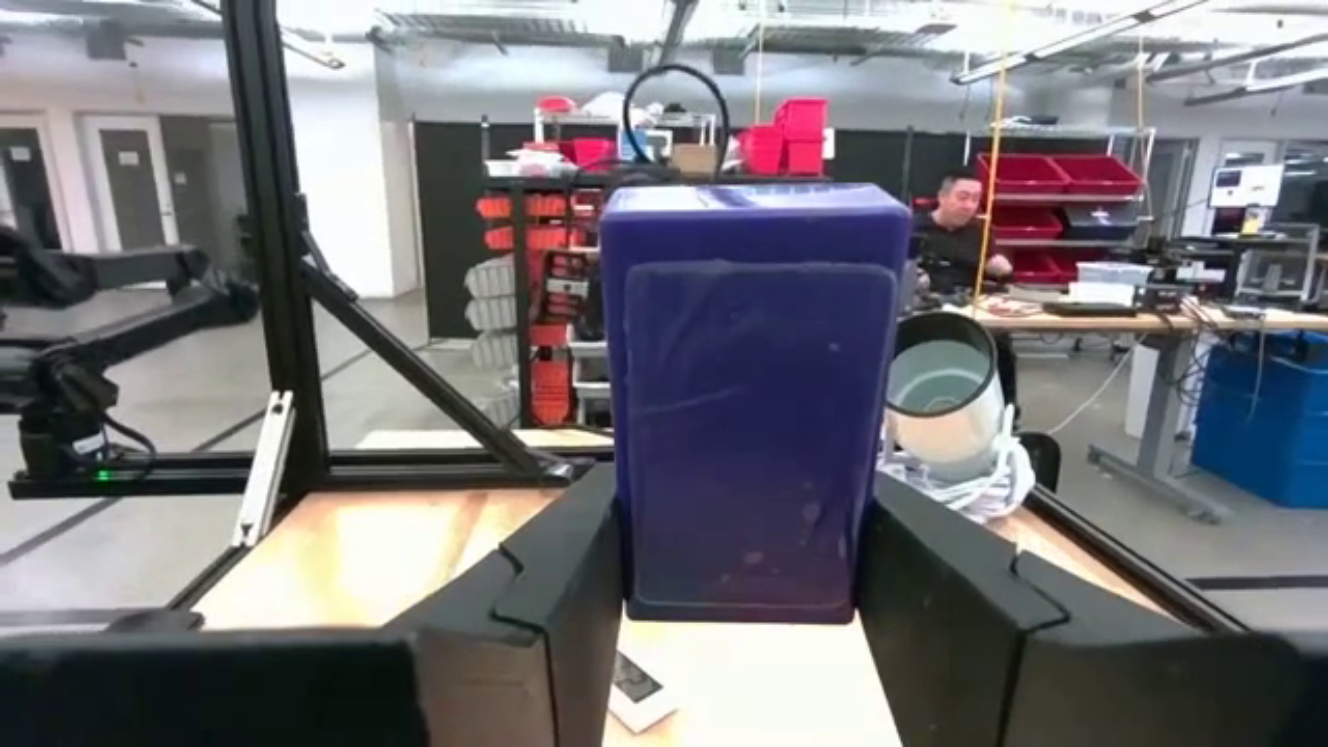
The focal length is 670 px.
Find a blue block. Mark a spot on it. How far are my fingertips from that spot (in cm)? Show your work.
Where the fingertips would meet: pixel (732, 490), depth ≈ 10.9 cm
Blue block: pixel (754, 270), depth ≈ 7.5 cm
Forward = object depth − fingertip depth = 7.5 − 10.9 = -3.4 cm
Right of the fingertips ≈ -0.1 cm
Down from the fingertips ≈ -3.0 cm
Total distance = √(forward² + right² + down²) = √((-3.4)² + (-0.1)² + (-3.0)²) = 4.5 cm
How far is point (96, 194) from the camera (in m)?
4.440
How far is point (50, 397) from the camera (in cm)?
62.8
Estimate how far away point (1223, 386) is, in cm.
268.8
